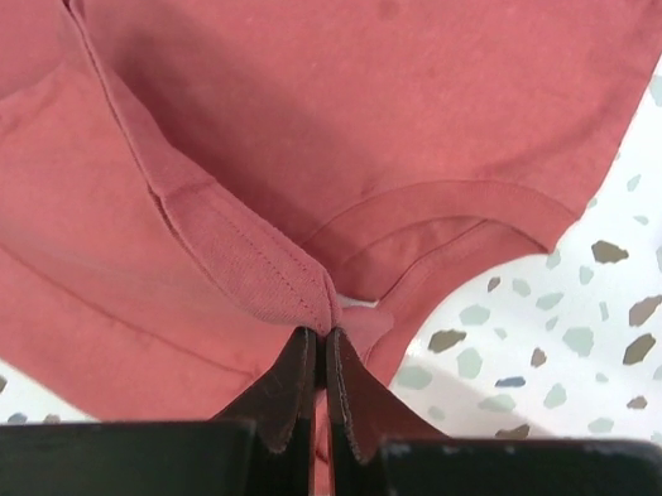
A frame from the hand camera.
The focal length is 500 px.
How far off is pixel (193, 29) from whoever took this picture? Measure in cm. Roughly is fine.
22cm
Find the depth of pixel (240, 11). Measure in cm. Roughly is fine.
22cm
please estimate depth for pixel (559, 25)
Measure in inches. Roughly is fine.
9in
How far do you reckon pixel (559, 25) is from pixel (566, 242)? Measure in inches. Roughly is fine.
4in
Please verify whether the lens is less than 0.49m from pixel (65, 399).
Yes
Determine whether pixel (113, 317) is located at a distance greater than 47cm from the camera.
No
